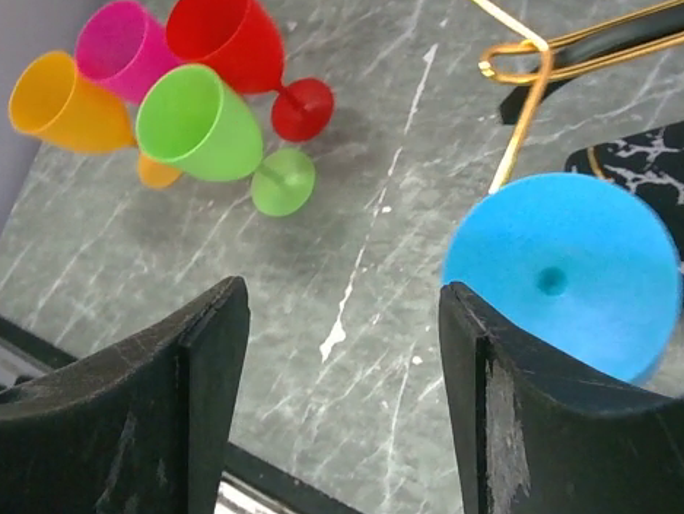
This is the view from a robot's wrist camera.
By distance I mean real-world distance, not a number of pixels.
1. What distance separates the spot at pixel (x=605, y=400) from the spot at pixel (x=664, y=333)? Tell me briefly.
About 11.8 centimeters.
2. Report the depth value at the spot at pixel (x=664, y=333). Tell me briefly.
Maybe 16.8 centimeters.
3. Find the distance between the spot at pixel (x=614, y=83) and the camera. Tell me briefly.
It's 47.8 centimeters away.
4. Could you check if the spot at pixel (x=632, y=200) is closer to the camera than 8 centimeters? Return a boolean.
False
